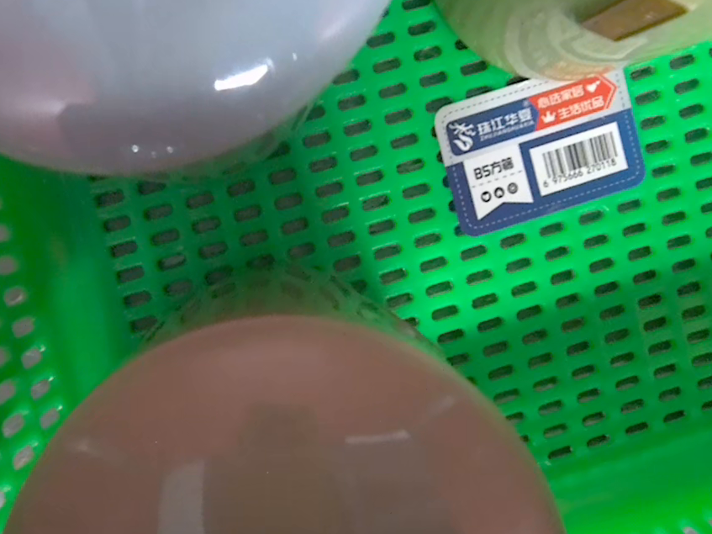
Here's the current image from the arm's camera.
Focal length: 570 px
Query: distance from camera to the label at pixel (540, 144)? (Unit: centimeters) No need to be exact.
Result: 16cm
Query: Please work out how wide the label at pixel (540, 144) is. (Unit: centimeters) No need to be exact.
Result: 4cm
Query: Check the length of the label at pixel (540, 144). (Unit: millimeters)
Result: 54mm
